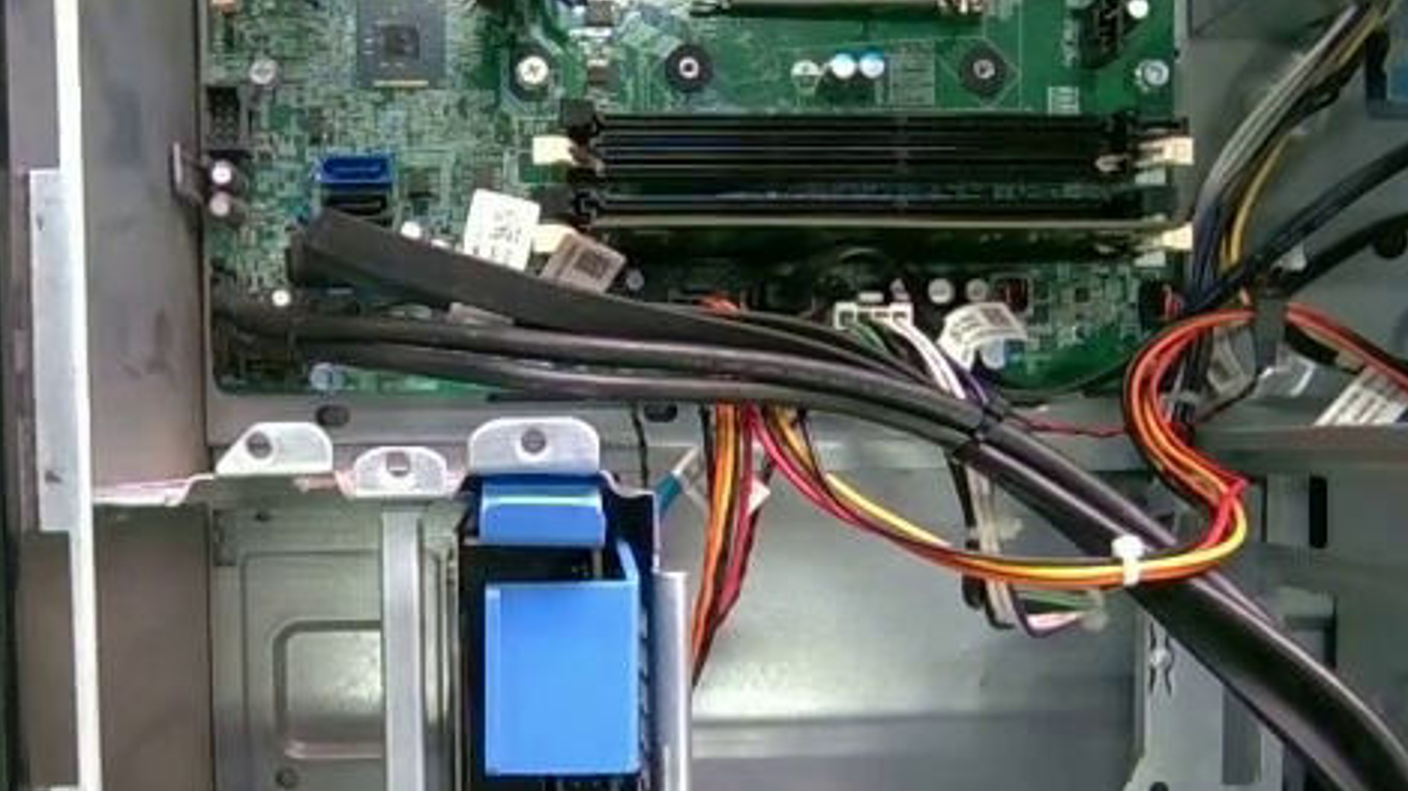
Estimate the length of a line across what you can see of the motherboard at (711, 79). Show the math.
Real span ≈ 24.2 cm
Edge pixels: (205, 79), (1172, 79)
Span in the image = 1172 - 205 = 967 px
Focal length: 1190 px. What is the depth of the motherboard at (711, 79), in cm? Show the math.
Depth = focal length * real span / span in the image = 1190 * 24.2 / 967 = 29.8 cm
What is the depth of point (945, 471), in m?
0.32
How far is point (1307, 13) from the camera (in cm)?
29.2
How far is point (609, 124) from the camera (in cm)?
28.5
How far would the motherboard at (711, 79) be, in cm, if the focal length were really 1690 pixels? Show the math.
Depth = focal length * real span / span in the image = 1690 * 24.2 / 967 = 42.3 cm
